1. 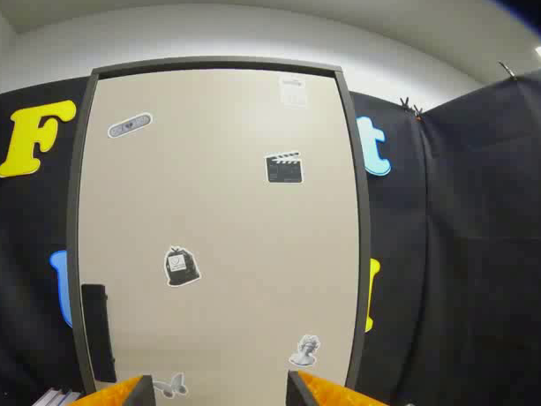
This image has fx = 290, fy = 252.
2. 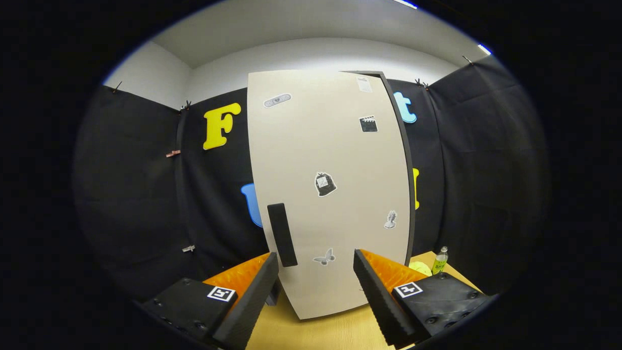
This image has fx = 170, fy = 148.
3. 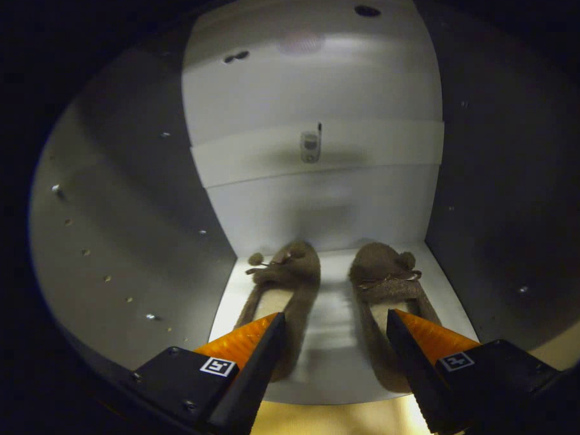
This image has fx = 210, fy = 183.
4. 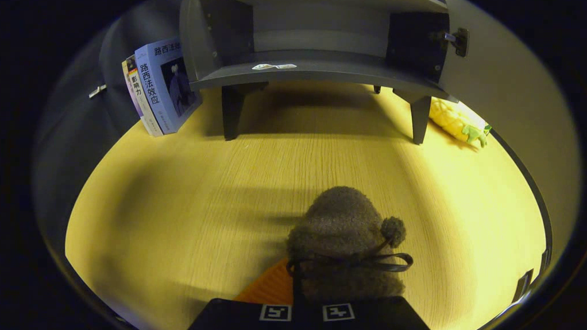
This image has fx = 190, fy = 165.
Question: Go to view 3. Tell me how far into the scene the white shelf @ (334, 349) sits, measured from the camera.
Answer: 7.4 inches

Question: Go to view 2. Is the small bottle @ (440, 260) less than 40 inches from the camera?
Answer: yes

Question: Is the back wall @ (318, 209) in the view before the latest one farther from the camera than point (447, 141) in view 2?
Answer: no

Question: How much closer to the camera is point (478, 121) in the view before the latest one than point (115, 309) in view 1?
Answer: 7.5 inches

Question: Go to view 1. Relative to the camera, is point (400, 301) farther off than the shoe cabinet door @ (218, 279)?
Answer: yes

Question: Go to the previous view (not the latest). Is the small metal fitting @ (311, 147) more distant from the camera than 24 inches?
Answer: no

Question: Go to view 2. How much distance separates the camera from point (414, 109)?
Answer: 35.5 inches

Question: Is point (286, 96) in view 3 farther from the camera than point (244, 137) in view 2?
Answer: no

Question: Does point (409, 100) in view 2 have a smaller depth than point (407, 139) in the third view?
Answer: no

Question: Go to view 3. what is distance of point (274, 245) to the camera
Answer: 14.5 inches

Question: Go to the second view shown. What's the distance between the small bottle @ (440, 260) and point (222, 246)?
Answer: 45.3 inches

